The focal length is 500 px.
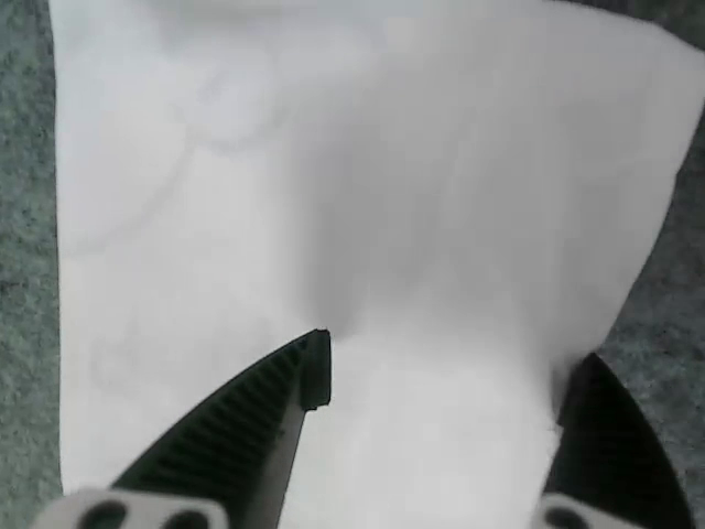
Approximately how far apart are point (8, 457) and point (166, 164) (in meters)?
0.13

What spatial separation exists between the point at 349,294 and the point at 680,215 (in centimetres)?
8.4

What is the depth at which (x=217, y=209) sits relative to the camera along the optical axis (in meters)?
0.14

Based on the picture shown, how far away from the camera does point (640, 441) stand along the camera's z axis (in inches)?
3.63

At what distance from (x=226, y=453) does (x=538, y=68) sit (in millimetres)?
108

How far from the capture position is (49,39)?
0.454 feet

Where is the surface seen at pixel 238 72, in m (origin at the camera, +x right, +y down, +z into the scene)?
(-0.033, -0.050, 0.130)

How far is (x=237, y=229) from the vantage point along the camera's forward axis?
0.14m

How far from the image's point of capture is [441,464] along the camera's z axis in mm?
145

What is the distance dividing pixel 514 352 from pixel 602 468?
0.04 metres

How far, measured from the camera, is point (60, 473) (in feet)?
0.59

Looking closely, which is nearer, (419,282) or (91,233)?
(419,282)

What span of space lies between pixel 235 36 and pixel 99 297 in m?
0.09

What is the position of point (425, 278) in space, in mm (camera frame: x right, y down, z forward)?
(16, 3, 127)

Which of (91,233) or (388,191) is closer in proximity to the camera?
(388,191)

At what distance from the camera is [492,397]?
129 mm

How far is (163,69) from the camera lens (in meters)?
0.13

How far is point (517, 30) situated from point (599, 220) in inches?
1.98

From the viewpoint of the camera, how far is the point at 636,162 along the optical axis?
0.12 meters

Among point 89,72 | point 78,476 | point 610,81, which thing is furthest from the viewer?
point 78,476

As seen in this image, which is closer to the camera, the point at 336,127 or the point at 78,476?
the point at 336,127

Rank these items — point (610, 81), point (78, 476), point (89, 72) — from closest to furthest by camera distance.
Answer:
point (610, 81)
point (89, 72)
point (78, 476)

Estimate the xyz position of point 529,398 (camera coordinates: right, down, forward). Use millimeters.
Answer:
(42, 34, 127)
